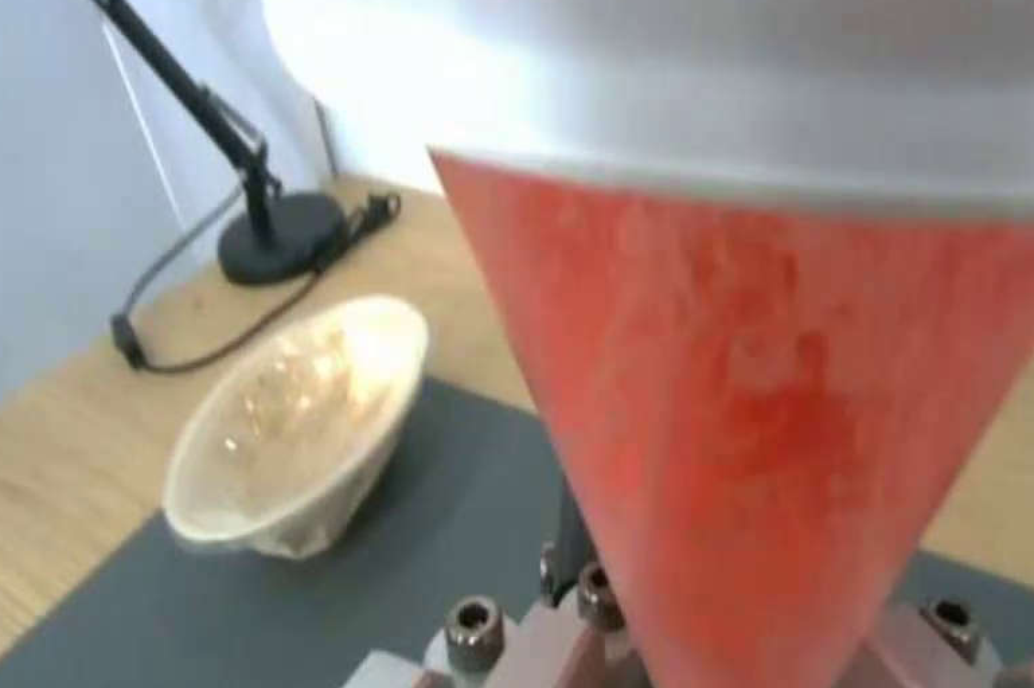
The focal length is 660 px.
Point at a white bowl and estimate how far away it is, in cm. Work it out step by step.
Position in the image: (280, 454)
Edges: (218, 549), (382, 296)
Size in pixels = √((382 - 218)² + (549 - 296)²) = 302 px
Actual size ≈ 21.0 cm
Depth = focal length · actual size / size in pixels = 660 · 21.0 / 302 = 45.9 cm
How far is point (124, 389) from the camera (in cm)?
60.5
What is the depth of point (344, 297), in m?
0.687
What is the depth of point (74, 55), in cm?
94.0
